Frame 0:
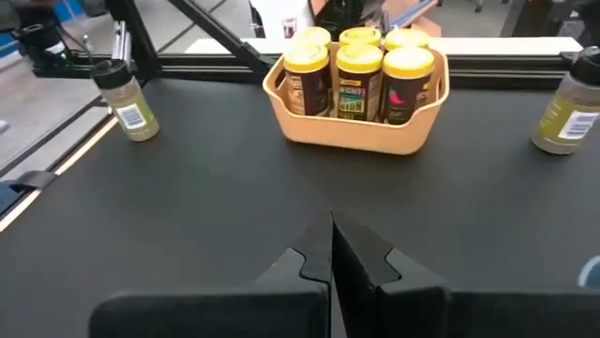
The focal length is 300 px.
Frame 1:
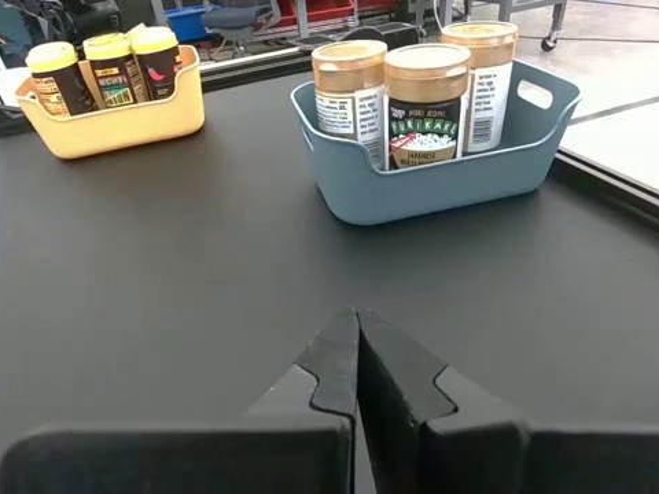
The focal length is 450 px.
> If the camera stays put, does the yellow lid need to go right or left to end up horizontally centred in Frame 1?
right
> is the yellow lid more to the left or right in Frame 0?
right
